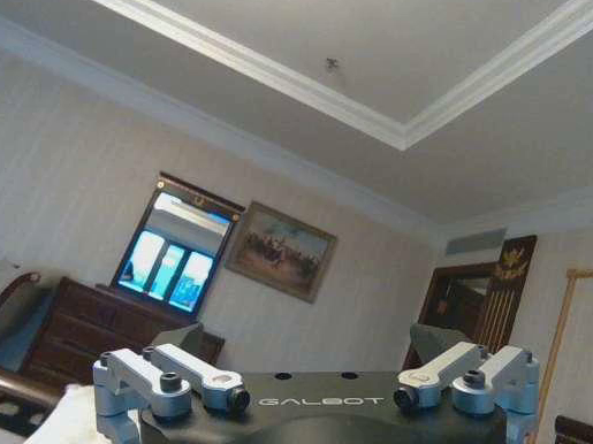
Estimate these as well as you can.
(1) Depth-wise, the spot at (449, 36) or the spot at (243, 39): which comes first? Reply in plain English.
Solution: It looks like the spot at (449, 36) is nearer.
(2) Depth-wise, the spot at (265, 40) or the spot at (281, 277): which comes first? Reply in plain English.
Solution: It looks like the spot at (265, 40) is nearer.
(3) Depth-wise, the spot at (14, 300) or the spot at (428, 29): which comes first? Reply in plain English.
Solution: It looks like the spot at (428, 29) is nearer.
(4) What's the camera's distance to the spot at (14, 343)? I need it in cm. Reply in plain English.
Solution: Close to 316 cm.
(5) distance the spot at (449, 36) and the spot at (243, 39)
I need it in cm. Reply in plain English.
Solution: That's roughly 122 cm.
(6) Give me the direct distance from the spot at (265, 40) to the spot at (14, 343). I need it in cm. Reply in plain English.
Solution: They're about 271 cm apart.
